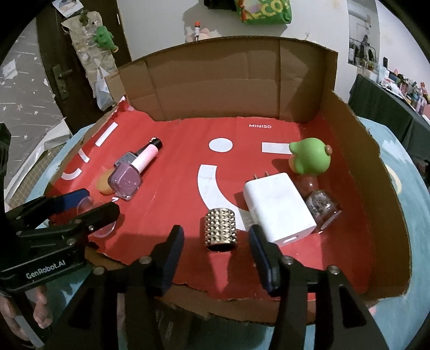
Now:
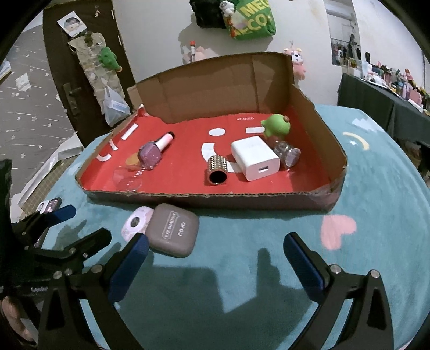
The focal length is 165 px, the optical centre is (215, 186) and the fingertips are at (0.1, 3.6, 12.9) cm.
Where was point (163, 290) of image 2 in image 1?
out of view
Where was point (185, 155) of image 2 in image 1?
[173, 184]
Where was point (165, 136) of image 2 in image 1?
[148, 148]
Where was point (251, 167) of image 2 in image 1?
[276, 242]
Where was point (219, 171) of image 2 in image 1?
[225, 243]
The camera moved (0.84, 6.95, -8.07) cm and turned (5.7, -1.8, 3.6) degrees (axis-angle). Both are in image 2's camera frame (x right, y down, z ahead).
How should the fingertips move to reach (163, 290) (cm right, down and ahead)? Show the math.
In image 1: out of view, so can't triangulate
Estimated depth ≈ 12.7 cm
Right of the camera ≈ -4.9 cm
Down from the camera ≈ 9.6 cm
Offset = (right, down, depth) − fingertips = (-4.9, 9.6, 12.7) − (0.1, 3.6, 12.9) = (-5.0, 6.0, -0.2) cm
Between the fingers? no
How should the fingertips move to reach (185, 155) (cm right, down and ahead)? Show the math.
In image 1: (173, 184)
Lens distortion: small
Without the rotation = (173, 184) rotated by (-5.7, 1.8, -3.6) degrees = (179, 203)
Parallax in y = 203 − 155 = 48 px
Pixels from centre = 203 − 186 = 17 px
Depth = (focal length × move down − pixels from centre × move ahead) / parallax = (165 × 6.95 − 17 × (-8.07)) / 48 = (1146.75 − (-137.19)) / 48 = 1283.94 / 48 = 26.7 cm
Right of the camera ≈ -5.1 cm
Down from the camera ≈ -5.2 cm
Offset = (right, down, depth) − fingertips = (-5.1, -5.2, 26.7) − (0.1, 3.6, 12.9) = (-5.2, -8.8, 13.8) cm
Between the fingers? no
